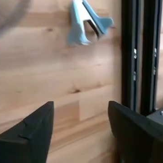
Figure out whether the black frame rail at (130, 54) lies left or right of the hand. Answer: I'd say right.
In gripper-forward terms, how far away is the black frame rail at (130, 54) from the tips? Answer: 14.2 cm.
